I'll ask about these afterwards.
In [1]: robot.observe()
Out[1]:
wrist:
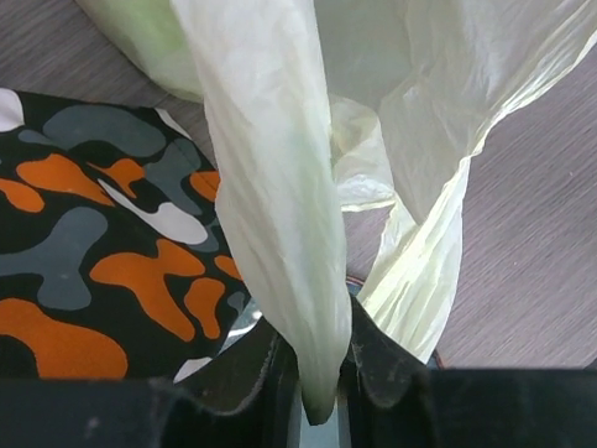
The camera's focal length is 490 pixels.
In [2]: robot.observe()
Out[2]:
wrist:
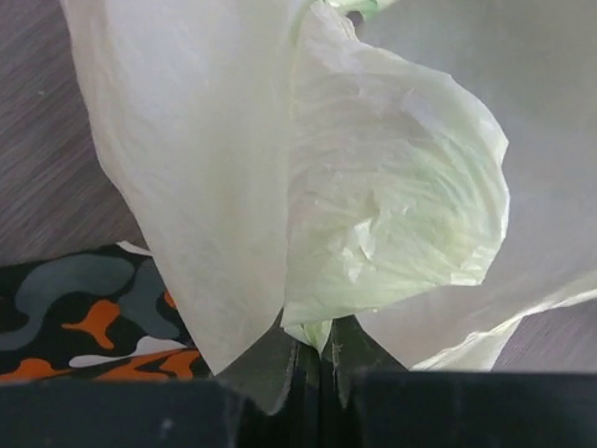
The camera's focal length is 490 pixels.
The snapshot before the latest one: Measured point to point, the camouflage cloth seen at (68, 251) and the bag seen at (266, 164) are 11.5 cm apart.
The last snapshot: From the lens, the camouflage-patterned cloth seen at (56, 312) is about 26.1 cm away.
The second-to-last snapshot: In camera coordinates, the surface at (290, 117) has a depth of 9.8 cm.
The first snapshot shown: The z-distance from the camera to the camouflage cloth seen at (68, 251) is 18.0 cm.
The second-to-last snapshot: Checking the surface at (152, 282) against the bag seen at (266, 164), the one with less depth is the bag seen at (266, 164).
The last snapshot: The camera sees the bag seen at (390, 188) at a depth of 12.0 cm.
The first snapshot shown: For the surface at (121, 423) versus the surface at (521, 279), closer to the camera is the surface at (121, 423).
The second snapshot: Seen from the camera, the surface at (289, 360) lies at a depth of 8.8 cm.
